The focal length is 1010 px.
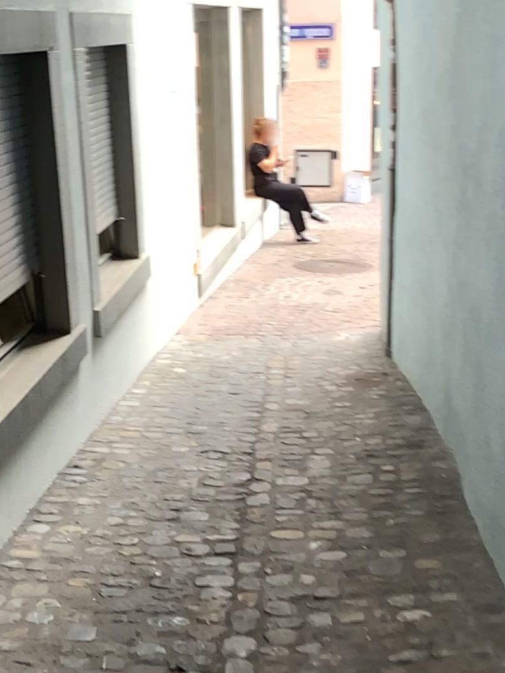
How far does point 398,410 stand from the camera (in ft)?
16.3

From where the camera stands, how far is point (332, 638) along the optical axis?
292cm

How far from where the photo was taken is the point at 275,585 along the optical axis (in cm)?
324

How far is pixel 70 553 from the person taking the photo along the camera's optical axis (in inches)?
137

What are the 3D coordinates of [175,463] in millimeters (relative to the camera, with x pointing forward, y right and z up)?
(4332, -330, -540)

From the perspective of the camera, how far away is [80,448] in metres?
4.46

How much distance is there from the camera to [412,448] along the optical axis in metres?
4.44

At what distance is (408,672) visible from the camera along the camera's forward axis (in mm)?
2740

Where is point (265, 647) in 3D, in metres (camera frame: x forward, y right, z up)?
(2.89, 0.04, -0.88)

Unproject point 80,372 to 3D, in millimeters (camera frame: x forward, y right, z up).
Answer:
(4448, -757, -158)

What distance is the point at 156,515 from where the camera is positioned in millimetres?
3794

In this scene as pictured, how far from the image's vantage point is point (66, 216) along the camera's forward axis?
4.26 m
